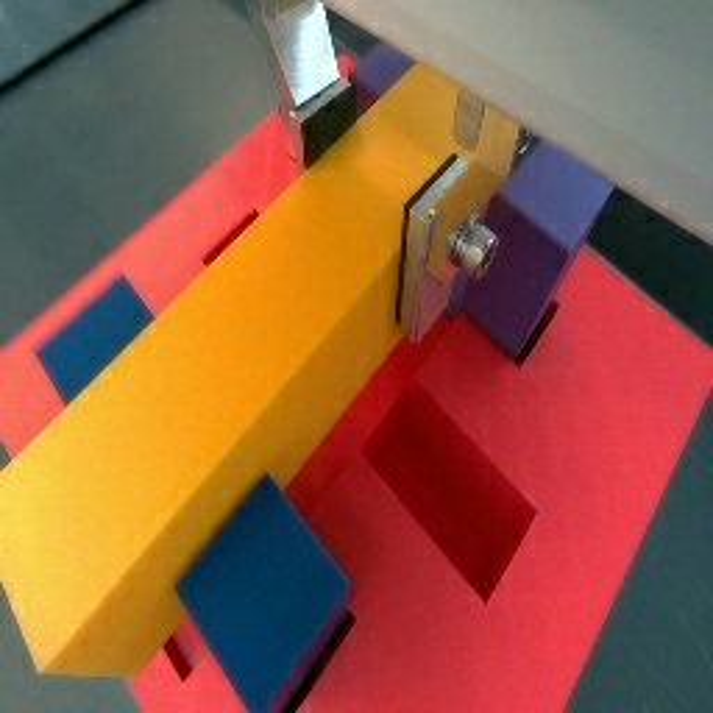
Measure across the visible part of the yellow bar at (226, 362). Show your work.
Physical size ≈ 4.9 cm
Edges: (166, 315), (319, 436)
Size in the image = √((319 − 166)² + (436 − 315)²) = 195 px
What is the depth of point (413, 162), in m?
0.131
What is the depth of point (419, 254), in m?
0.112
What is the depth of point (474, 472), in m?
0.184
